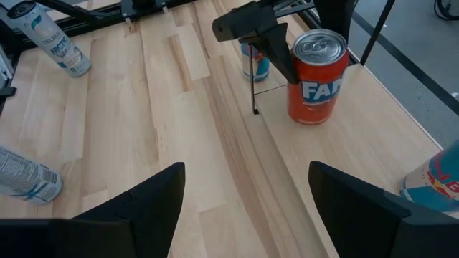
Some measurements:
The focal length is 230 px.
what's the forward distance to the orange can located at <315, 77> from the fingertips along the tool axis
Roughly 160 mm.

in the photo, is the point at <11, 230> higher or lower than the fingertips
Lower.

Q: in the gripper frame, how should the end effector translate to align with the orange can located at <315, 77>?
Right by 85 mm, up by 21 mm.

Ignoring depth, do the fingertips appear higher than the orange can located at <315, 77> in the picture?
No.

